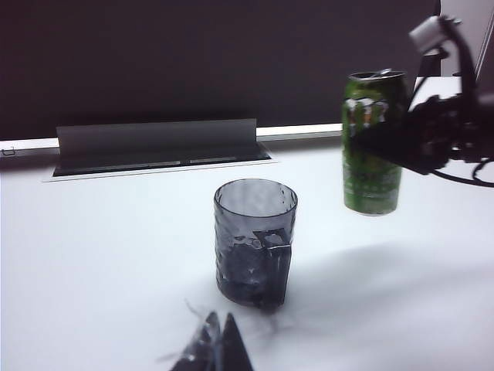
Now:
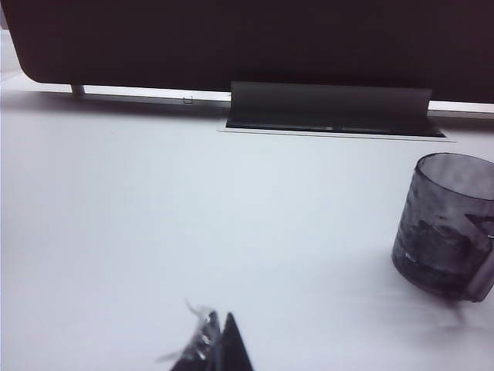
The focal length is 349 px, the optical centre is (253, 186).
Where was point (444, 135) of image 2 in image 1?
[270, 157]
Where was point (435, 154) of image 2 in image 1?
[231, 183]
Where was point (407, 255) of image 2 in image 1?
[224, 276]
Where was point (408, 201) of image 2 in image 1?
[214, 228]
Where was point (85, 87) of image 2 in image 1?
out of view
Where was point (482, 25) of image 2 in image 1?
[283, 61]
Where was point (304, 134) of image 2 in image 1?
[142, 172]
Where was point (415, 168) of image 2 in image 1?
[214, 198]
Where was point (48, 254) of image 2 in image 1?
out of view
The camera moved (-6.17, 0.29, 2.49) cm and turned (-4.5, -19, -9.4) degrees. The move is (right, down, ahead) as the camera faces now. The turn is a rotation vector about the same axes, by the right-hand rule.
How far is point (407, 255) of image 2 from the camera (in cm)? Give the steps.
Match in image 1: (224, 276)
Lens distortion: small
Corrected for the turn = (224, 276) rotated by (4.5, 19, 9.4) degrees = (328, 252)
Parallax in x = 328 − 407 = -79 px
Pixels from centre = 328 − 253 = 75 px
Depth = (focal length × move right − pixels from centre × move ahead) / parallax = (349 × (-6.17) − 75 × 2.49) / (-79) = (-2153.33 − 186.75) / (-79) = -2340.08 / (-79) = 29.6 cm
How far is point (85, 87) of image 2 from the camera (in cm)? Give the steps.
Match in image 1: out of view, so can't triangulate
Estimated depth ≈ 71.0 cm
